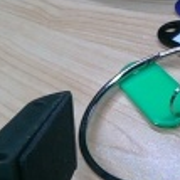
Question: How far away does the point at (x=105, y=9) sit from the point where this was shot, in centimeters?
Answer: 22.9 centimeters

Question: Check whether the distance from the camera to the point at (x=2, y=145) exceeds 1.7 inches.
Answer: yes

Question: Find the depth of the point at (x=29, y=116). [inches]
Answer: 3.5 inches

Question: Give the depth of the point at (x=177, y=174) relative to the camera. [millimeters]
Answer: 137 millimeters

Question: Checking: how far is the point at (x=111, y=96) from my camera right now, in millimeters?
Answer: 176 millimeters

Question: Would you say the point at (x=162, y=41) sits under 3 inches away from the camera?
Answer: no

